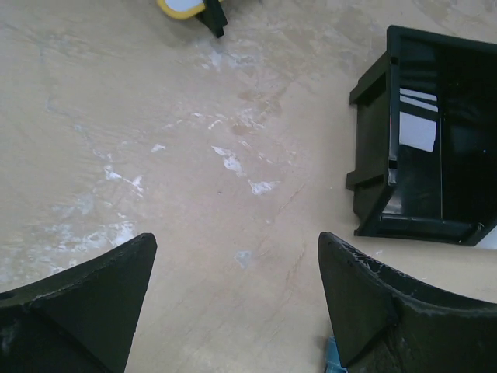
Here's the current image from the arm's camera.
[INFO] fingertips → the black-and-white three-compartment tray located at (373,140) (centimeters): 18.2
